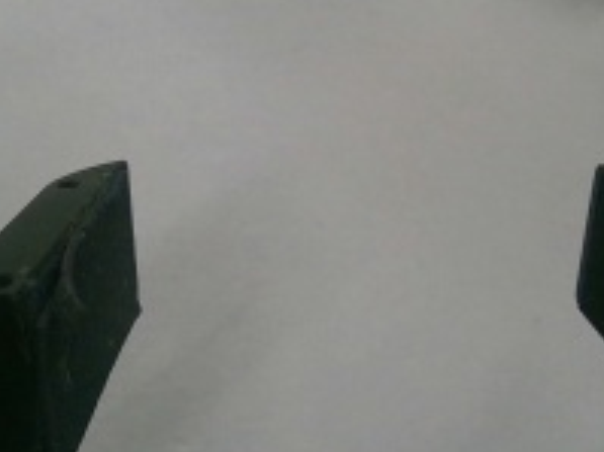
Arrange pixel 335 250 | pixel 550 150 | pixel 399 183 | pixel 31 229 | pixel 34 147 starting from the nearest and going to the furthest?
1. pixel 31 229
2. pixel 34 147
3. pixel 335 250
4. pixel 399 183
5. pixel 550 150

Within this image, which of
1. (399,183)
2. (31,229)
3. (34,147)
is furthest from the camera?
(399,183)

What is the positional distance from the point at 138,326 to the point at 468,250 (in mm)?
108

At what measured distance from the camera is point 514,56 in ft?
0.906

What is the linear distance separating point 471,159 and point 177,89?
0.346ft

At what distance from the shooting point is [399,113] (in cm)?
23.2

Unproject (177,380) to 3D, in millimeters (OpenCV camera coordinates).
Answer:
(-29, 36, 156)

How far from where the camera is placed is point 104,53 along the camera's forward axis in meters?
0.196

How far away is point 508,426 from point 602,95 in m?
0.169

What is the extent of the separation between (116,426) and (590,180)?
0.195 meters

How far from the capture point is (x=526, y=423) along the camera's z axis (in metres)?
0.187

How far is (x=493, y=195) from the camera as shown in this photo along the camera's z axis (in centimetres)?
22.9

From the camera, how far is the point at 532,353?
201 mm

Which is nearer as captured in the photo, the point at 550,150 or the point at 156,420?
the point at 156,420

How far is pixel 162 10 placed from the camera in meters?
0.214

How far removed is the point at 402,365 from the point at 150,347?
68mm

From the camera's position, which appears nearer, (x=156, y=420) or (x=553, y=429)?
(x=156, y=420)

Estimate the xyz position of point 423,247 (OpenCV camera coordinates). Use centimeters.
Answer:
(3.7, 0.6, 20.5)

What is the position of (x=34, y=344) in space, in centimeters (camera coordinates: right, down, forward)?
(-2.7, 1.2, 6.7)

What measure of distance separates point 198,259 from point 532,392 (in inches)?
4.09

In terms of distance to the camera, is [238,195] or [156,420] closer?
[156,420]

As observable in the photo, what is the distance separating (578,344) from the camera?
0.209m

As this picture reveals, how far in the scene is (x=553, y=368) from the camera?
0.658ft
